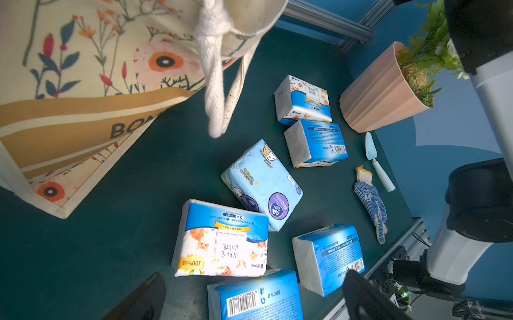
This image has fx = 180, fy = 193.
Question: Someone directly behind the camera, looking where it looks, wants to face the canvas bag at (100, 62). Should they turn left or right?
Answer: left

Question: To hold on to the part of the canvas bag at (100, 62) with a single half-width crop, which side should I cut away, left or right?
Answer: right

